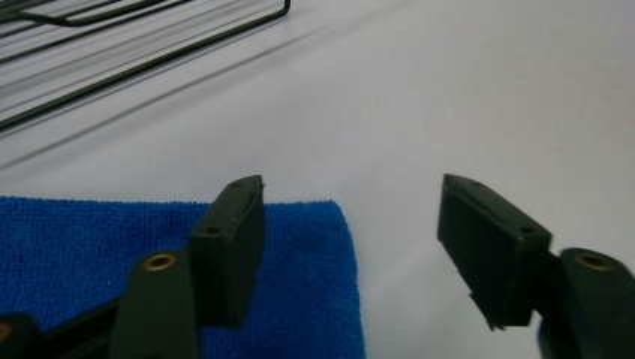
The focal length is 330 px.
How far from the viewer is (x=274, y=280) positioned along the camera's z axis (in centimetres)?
13.4

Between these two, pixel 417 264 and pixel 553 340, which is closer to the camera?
pixel 553 340

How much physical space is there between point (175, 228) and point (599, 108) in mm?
248

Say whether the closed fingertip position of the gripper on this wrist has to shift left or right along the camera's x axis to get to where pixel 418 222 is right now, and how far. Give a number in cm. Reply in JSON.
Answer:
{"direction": "right", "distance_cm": 3.8}

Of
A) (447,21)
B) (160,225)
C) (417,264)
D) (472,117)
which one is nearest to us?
(160,225)

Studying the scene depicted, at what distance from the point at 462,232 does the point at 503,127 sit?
13.0 cm

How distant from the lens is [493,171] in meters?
0.17

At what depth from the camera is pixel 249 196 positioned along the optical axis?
0.09 metres

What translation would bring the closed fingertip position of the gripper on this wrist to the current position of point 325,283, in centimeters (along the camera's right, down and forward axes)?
(-0.6, 3.5, 2.0)

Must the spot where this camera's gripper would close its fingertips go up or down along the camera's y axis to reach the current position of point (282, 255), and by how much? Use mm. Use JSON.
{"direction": "down", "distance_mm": 24}

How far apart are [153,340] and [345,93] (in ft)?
0.56

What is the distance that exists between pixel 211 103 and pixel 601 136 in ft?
0.74

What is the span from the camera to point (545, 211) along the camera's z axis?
16.1cm

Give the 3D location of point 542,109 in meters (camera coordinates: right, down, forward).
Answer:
(0.136, -0.042, 0.195)

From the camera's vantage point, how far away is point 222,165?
0.17 meters

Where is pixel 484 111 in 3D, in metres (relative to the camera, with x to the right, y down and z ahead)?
(0.099, -0.041, 0.192)

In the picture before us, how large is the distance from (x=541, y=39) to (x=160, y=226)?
0.27m

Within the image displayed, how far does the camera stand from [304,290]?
0.434 feet

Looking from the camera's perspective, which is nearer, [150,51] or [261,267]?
[261,267]

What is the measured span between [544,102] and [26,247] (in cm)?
27.5

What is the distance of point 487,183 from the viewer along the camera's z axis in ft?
0.55

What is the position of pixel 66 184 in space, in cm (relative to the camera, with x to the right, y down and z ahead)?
(-12.2, 0.2, 15.6)

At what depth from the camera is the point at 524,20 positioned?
0.787 feet

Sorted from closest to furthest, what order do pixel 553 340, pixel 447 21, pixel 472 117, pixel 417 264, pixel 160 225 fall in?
pixel 553 340, pixel 160 225, pixel 417 264, pixel 472 117, pixel 447 21

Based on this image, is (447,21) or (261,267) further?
(447,21)

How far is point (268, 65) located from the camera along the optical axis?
0.20m

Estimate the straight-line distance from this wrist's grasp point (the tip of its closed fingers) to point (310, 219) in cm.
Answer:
3.5
